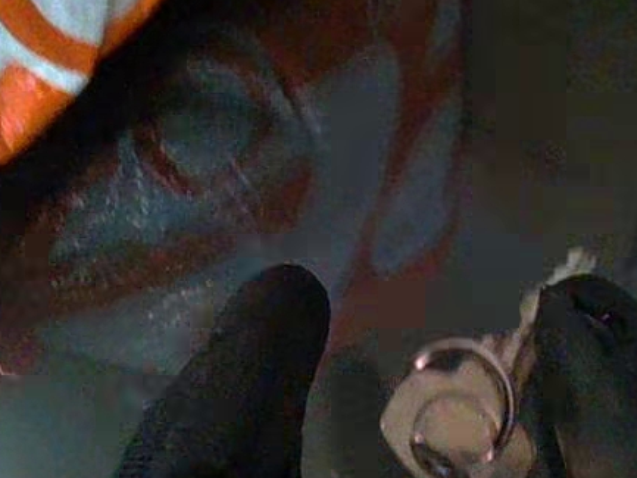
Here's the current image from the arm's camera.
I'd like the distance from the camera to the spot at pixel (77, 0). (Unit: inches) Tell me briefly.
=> The z-distance from the camera to the spot at pixel (77, 0) is 6.7 in.
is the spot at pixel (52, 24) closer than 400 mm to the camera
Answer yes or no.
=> Yes
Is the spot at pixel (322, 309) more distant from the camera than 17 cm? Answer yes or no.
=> No
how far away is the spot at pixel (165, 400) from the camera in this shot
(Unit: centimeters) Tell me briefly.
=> Relative to the camera, the spot at pixel (165, 400) sits at a depth of 6.9 cm.
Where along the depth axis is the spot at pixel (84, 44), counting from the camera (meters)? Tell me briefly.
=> Relative to the camera, the spot at pixel (84, 44) sits at a depth of 0.177 m.
